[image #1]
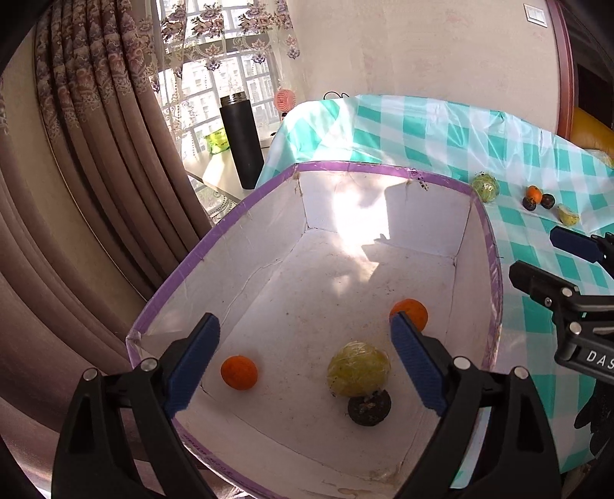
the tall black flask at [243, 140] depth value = 43.6 cm
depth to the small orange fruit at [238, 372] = 20.4 cm
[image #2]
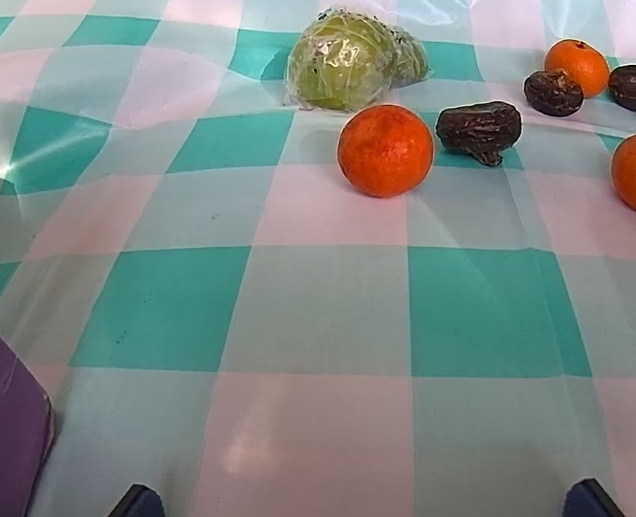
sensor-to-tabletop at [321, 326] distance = 14.9 cm
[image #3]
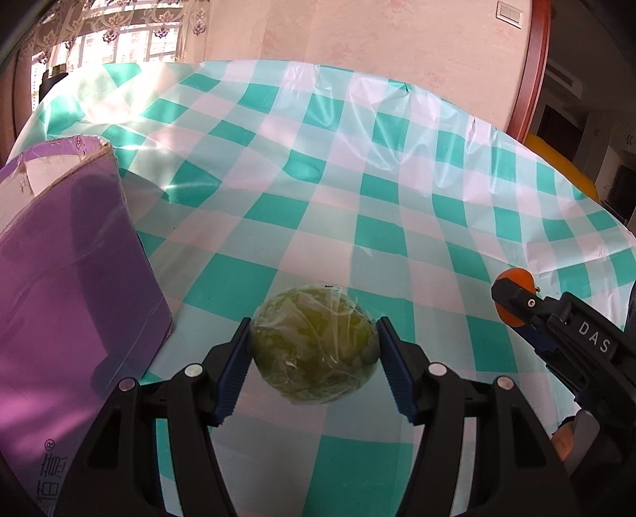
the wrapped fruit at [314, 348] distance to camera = 8.8 cm
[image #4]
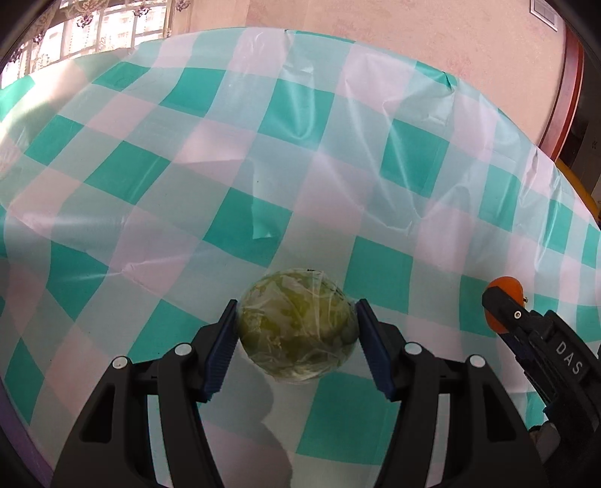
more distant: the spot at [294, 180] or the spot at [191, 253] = the spot at [294, 180]
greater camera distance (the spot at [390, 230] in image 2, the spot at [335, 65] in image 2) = the spot at [335, 65] in image 2
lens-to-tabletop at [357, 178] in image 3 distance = 34.4 cm
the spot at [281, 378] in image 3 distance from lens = 8.8 cm
